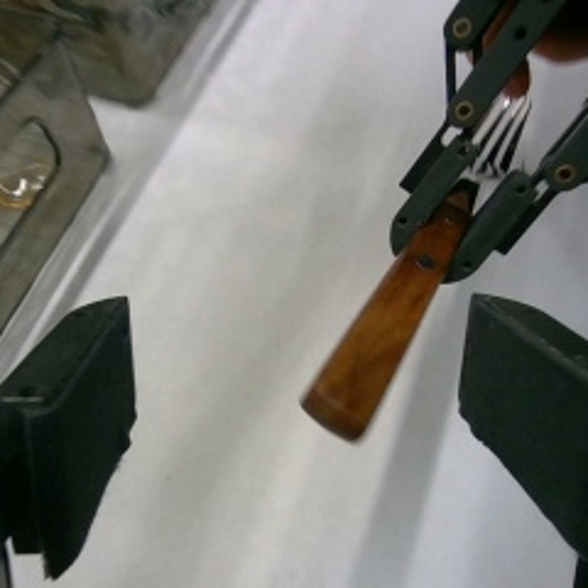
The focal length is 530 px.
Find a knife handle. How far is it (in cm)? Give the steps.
Location: (341, 400)
Edges: (375, 290), (420, 319)
Size in the image = √((420 − 375)² + (319 − 290)²) = 54 px
Physical size ≈ 1.4 cm
Distance from the camera = focal length × physical size ÷ size in the image = 530 × 1.4 ÷ 54 = 13.7 cm
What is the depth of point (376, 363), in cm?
13.0
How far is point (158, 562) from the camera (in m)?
0.19
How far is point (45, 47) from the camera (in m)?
0.20
